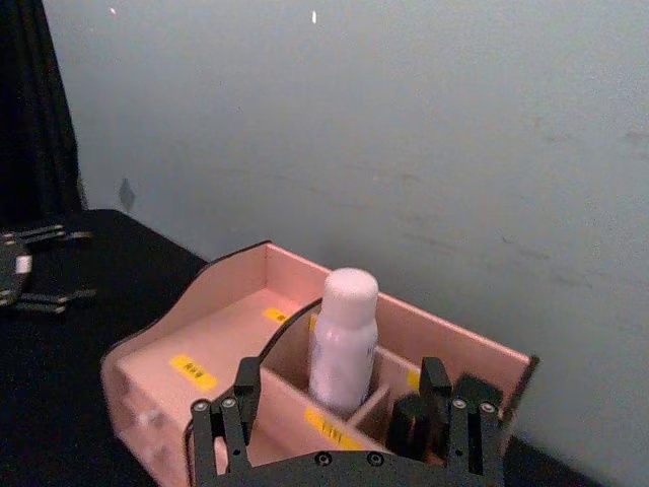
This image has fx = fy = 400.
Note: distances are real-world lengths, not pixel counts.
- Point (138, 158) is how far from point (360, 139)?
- Approx. 494 millimeters.
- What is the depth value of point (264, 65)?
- Approx. 472 millimeters.
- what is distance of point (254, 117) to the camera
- Approx. 508 millimeters.
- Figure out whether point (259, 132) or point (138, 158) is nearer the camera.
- Point (259, 132).
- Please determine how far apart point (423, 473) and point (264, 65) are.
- Approx. 468 millimeters.
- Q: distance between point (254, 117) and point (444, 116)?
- Approx. 254 millimeters.
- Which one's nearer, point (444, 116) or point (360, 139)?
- Point (444, 116).
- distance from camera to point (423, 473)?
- Approx. 101 millimeters.
